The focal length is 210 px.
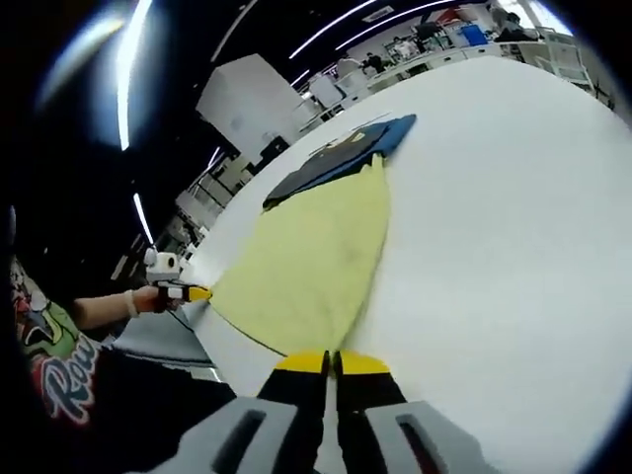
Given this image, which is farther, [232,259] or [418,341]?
[232,259]

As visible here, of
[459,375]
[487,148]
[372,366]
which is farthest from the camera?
[487,148]

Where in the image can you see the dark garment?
(326,162)

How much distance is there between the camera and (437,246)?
0.114 m

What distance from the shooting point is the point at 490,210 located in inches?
3.90

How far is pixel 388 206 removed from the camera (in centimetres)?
17.0

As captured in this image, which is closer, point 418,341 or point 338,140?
point 418,341

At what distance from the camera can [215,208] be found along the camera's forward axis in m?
5.191

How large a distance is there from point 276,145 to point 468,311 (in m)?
2.962

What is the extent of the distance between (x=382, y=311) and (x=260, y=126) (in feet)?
10.539

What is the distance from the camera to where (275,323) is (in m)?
0.169

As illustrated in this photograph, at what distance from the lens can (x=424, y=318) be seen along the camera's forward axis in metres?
0.094

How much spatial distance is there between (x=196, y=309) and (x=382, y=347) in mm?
447

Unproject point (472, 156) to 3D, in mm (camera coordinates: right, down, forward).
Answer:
(126, -83, 136)

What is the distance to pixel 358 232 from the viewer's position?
173 millimetres

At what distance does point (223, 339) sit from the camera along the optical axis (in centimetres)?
21.9

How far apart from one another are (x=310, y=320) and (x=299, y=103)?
365.3 centimetres

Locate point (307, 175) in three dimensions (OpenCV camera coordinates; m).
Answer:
(-0.040, -0.150, 0.386)
